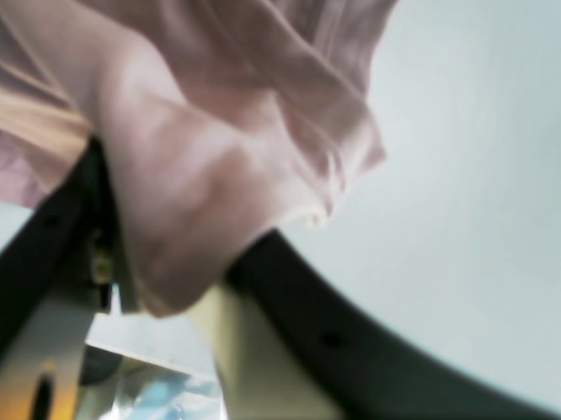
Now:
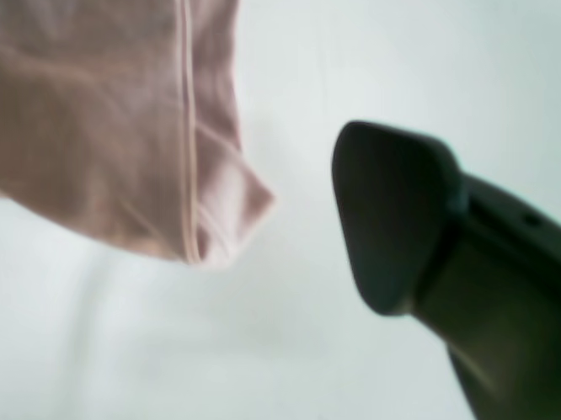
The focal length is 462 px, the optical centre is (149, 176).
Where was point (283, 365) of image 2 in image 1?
[370, 289]
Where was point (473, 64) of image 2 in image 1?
out of view
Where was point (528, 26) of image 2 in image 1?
out of view
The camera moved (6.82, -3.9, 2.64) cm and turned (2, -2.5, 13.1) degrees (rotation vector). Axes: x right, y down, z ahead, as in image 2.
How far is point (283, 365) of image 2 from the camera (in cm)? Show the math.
Same point in image 1: (370, 289)
Lens distortion: small
Without the rotation = (370, 289) rotated by (-2, 2.5, -13.1) degrees = (419, 252)
Parallax in x = 419 - 283 = 136 px
Pixels from centre = 419 - 149 = 270 px
Depth = (focal length * move right - pixels from centre * move ahead) / parallax = (462 * 6.82 - 270 * 2.64) / 136 = (3150.84 - 712.8) / 136 = 2438.04 / 136 = 17.9 cm
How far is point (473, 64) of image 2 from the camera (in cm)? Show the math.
Same point in image 1: out of view, so can't triangulate
Depth: about 16.1 cm
